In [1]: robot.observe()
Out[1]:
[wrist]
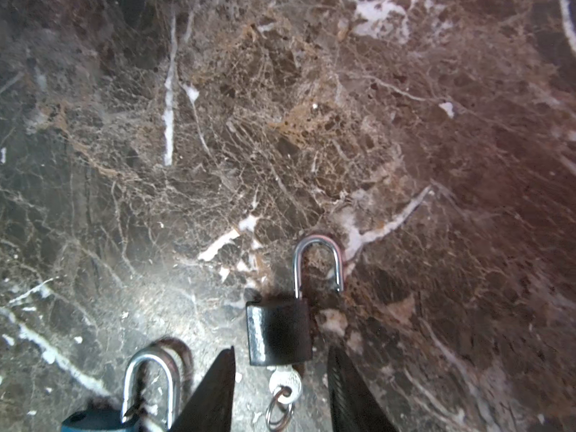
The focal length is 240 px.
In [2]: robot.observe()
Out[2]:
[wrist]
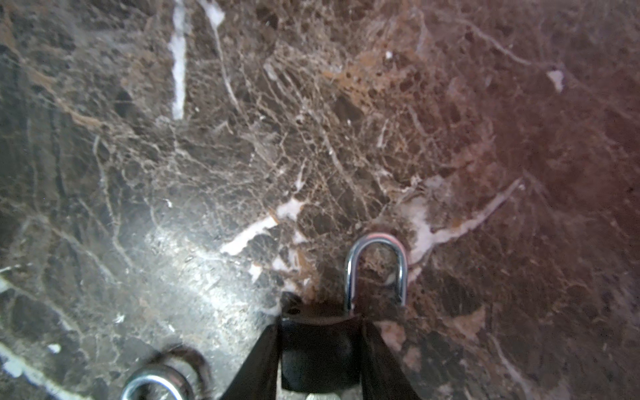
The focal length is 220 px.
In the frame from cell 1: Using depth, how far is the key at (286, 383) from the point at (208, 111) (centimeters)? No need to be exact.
A straight line from the key at (286, 383) to the point at (208, 111) would be 15 centimetres long.
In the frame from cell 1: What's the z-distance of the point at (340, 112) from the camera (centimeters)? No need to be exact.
Seen from the camera, the point at (340, 112) lies at a depth of 14 centimetres.
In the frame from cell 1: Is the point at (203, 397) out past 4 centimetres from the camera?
Yep.
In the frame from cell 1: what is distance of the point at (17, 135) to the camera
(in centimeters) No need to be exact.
The range from the camera to the point at (17, 135) is 15 centimetres.
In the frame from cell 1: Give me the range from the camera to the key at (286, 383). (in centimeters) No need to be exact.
Seen from the camera, the key at (286, 383) lies at a depth of 12 centimetres.
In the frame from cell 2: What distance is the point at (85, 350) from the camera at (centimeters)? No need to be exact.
Looking through the camera, the point at (85, 350) is about 10 centimetres away.
